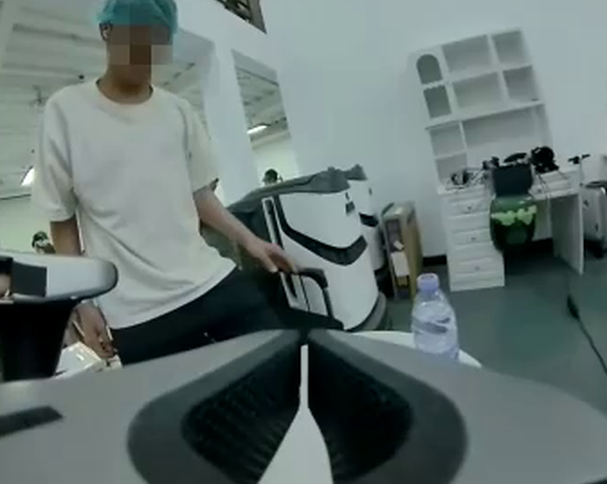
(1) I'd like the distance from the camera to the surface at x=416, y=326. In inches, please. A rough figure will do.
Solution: 16 inches
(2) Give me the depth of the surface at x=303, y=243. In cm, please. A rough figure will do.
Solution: 136 centimeters
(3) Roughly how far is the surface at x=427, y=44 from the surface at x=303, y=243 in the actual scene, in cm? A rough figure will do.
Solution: 201 centimeters
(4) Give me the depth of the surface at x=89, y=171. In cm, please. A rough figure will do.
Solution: 52 centimeters
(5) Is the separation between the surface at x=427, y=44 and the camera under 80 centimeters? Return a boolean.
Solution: false
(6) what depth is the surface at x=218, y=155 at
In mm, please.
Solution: 1976 millimeters
